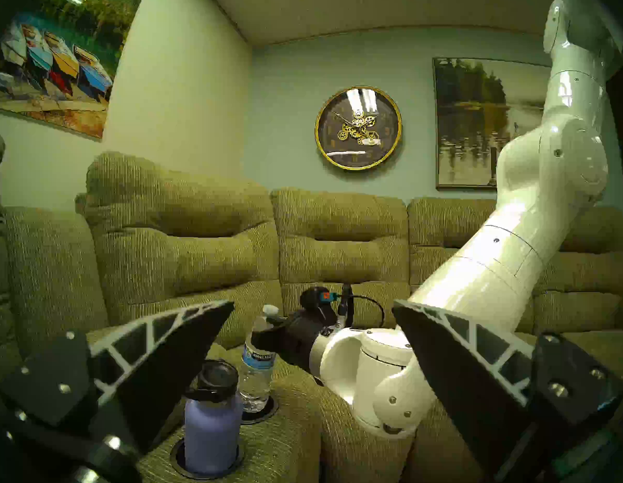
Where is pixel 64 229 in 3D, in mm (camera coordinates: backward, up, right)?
(-585, 29, -682)

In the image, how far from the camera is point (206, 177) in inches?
37.94

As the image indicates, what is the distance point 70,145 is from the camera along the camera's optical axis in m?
0.79

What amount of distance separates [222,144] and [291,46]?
1.01m

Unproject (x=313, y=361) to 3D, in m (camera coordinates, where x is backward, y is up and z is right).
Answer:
(-0.301, -0.145, 0.002)

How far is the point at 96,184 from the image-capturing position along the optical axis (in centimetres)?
66.9

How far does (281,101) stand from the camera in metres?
1.89

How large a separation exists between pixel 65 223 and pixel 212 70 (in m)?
1.45

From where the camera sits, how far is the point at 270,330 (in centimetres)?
34.7

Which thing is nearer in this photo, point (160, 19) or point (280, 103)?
point (160, 19)

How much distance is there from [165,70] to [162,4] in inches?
15.34

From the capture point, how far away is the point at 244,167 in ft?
6.57

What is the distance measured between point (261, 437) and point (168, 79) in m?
1.62

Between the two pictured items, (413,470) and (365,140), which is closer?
(413,470)

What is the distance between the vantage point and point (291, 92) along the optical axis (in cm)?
186.3

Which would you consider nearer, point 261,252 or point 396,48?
point 261,252

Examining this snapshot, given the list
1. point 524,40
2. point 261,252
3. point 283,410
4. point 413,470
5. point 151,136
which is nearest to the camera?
point 283,410

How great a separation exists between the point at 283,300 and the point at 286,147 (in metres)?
1.25

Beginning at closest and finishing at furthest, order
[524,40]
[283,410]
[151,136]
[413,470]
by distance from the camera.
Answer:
[283,410], [413,470], [151,136], [524,40]

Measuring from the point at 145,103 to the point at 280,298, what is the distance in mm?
1153

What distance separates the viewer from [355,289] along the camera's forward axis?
1.17 metres

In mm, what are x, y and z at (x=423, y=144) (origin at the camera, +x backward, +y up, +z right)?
(-1599, 637, 742)

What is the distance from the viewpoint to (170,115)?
127.3cm
